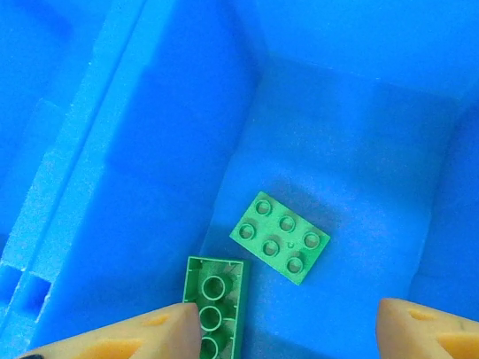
Operator: teleop here, will the green brick at <270, 230> fit between the pads at 7.5 cm open?
1: Yes
2: No
Robot: 1: Yes
Operator: I want to know how far the green brick at <270, 230> is from the blue bin at <392, 105>.
1: 5.0 cm
2: 11.0 cm
Robot: 2: 11.0 cm
Operator: Please estimate the real-world length of the green brick at <270, 230>, taking its longest visible dimension.
1: 4.7 cm
2: 2.5 cm
3: 8.7 cm
4: 1.4 cm
Robot: 1: 4.7 cm
